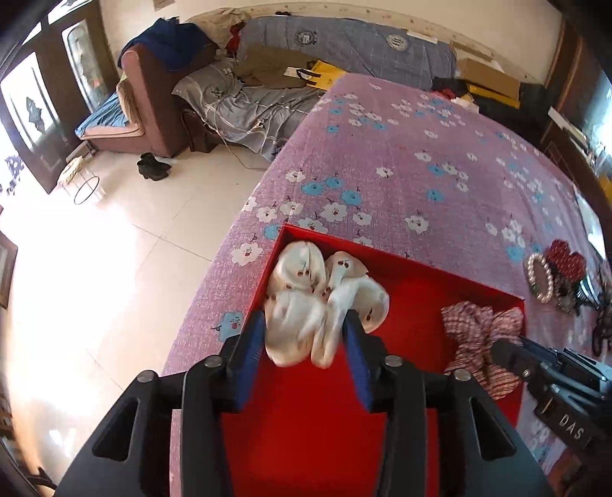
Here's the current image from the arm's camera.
the white spotted scrunchie located at (x=325, y=301) distance from the red tray located at (x=306, y=427):
9.4 cm.
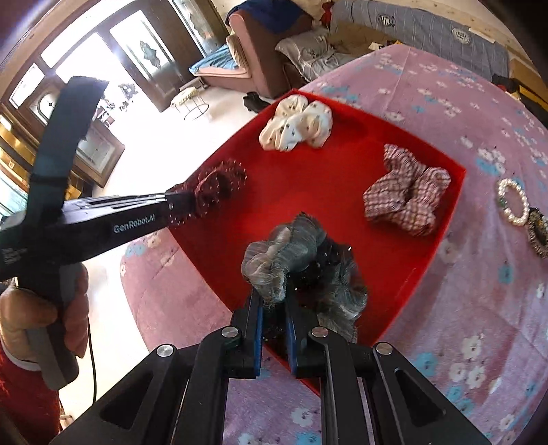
the grey scrunchie located at (x=291, y=253) distance from the point at (x=304, y=186):
11.0 cm.
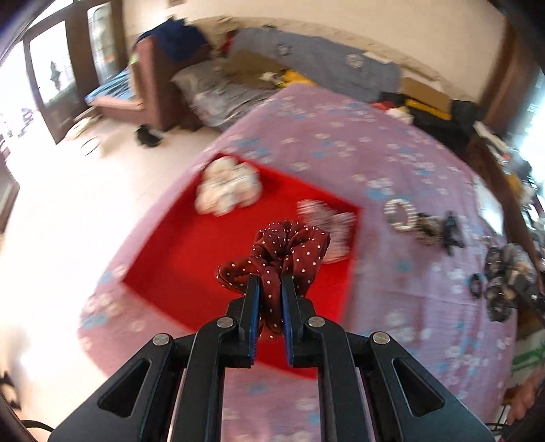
the red tray located at (x=190, y=258) distance from the point at (x=130, y=351):
14.4 cm.
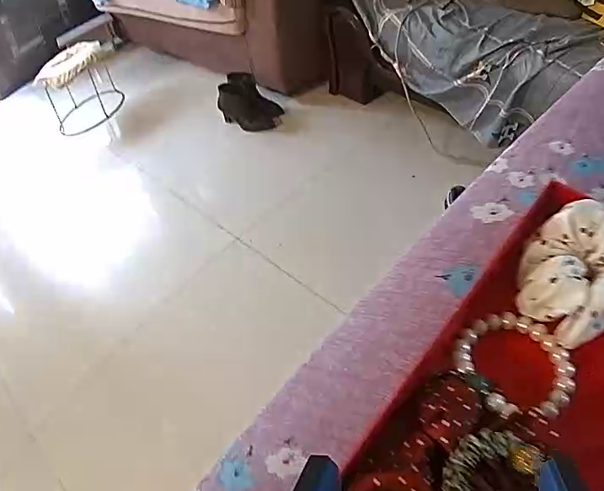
the floor located at (x=50, y=244) distance from the point at (x=51, y=334):
40.6 cm.
